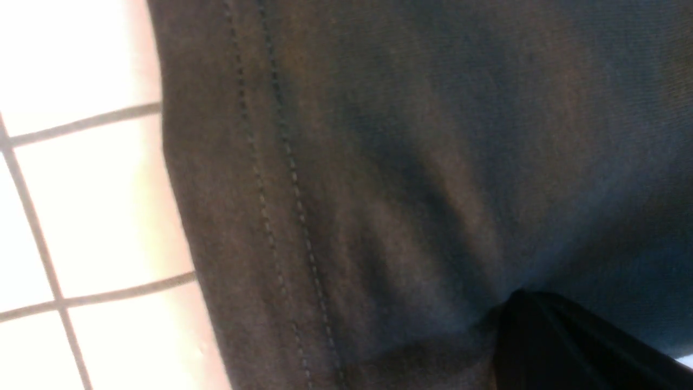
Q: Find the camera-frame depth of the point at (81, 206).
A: As far as I can tell, the point at (81, 206) is 11.3 centimeters from the camera.
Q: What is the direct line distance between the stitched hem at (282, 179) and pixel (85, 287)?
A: The real-world distance between the stitched hem at (282, 179) and pixel (85, 287) is approximately 5.6 centimeters.
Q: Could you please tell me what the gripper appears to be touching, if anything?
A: Dark stitched fabric
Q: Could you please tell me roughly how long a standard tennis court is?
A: About 23.8 metres (78 feet)
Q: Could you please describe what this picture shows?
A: A close-up of dark fabric with a double row of stitching along its edge, lying on a white surface with a grid of dark lines, with a black object at the lower right.
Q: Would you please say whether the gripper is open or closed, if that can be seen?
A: It can't be told for certain, as only a dark tip is visible at the lower right.
